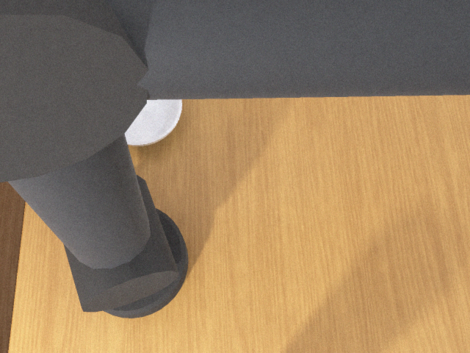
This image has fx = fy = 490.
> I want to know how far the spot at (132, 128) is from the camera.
Roughly 60.0 cm.
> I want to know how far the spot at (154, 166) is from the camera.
Roughly 58.5 cm.
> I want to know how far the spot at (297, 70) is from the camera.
Roughly 17.3 cm.
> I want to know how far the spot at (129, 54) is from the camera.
Roughly 15.5 cm.
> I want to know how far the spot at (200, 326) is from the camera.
Roughly 51.7 cm.
